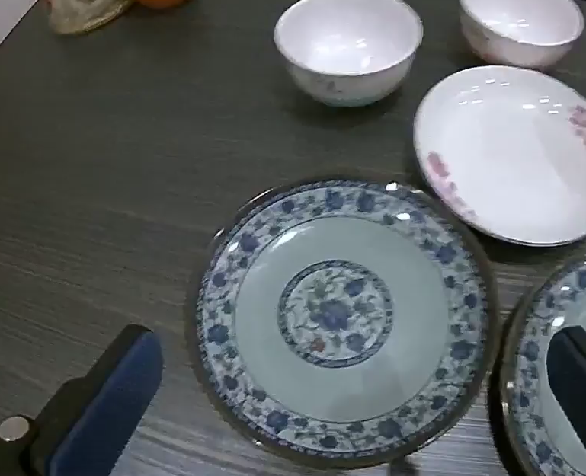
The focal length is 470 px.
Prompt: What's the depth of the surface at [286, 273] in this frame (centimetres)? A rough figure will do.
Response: Approximately 32 cm.

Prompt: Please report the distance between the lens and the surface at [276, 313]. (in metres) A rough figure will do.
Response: Depth: 0.31 m.

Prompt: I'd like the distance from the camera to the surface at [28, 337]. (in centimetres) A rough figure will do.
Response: Roughly 33 cm from the viewpoint.

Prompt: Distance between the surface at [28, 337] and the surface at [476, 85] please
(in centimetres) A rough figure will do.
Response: Roughly 43 cm.

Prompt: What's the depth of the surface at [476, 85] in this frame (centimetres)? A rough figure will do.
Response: Roughly 36 cm from the viewpoint.

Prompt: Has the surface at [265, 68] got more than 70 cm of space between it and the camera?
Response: no

